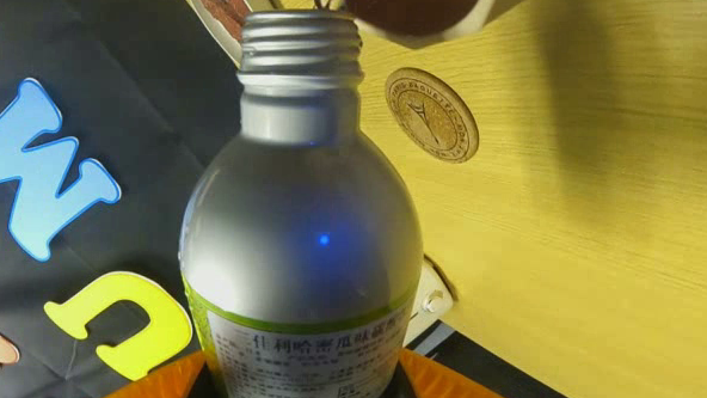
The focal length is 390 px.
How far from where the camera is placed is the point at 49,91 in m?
0.570

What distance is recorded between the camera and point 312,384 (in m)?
0.091

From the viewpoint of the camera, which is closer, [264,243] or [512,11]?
[264,243]

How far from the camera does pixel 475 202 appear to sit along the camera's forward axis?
38.7 centimetres

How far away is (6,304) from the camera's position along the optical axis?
23.75 inches

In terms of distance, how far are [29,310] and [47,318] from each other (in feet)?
0.166

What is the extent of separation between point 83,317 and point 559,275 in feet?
2.917

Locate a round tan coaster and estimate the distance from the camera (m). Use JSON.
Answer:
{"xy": [430, 112], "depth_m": 0.323}

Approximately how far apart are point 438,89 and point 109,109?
2.097 ft

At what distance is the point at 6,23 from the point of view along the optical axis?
47.7cm

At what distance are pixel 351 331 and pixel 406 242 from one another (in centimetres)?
2.7

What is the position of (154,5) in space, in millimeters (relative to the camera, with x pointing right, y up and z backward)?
(-377, 443, -608)

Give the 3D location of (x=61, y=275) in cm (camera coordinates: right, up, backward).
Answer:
(-61.5, -19.1, -65.0)

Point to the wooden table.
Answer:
(663, 208)

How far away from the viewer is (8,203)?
0.578 m

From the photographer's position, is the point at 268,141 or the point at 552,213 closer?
the point at 268,141

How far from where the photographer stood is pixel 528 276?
40.6cm

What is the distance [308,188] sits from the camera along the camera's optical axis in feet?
0.262

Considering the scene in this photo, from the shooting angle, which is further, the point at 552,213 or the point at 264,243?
the point at 552,213

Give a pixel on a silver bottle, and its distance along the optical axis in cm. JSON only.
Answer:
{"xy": [300, 232], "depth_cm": 7.7}
